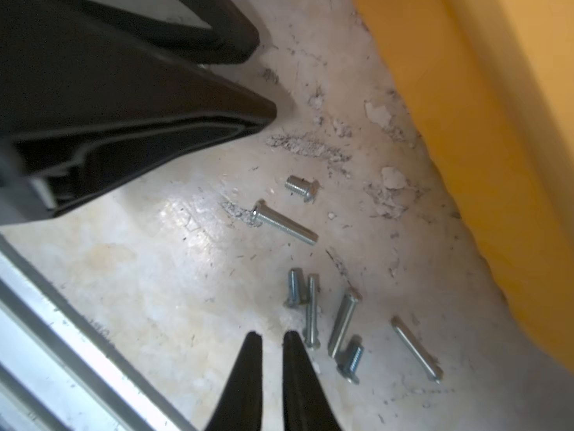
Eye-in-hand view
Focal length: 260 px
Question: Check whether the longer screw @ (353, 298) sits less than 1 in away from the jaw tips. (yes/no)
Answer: no

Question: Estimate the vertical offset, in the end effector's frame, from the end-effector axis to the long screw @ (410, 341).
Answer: The up/down move of the end effector in its own frame that lines it up with the long screw @ (410, 341) is 28 mm down.

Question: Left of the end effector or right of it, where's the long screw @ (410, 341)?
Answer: To line up with the long screw @ (410, 341), the gripper must shift right.

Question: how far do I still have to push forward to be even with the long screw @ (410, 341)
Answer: For the fingertips to be even with the long screw @ (410, 341), the arm must advance 24 mm.

